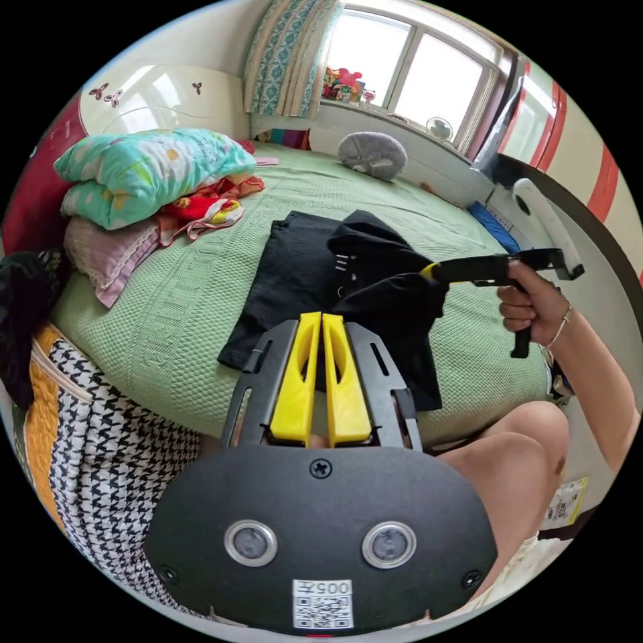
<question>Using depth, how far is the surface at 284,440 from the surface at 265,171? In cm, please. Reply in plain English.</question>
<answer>The distance of the surface at 284,440 from the surface at 265,171 is about 84.5 cm.</answer>
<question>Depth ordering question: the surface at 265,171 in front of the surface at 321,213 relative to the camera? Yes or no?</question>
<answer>no</answer>
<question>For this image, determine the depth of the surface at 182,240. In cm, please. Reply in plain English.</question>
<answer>Relative to the camera, the surface at 182,240 sits at a depth of 27.1 cm.</answer>
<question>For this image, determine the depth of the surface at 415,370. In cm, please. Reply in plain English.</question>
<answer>Relative to the camera, the surface at 415,370 sits at a depth of 24.5 cm.</answer>
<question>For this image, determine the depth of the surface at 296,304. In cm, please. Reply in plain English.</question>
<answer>Measured from the camera, the surface at 296,304 is 25.3 cm away.</answer>
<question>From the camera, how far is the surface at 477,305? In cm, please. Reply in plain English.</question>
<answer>From the viewpoint of this photo, the surface at 477,305 is 37.5 cm away.</answer>
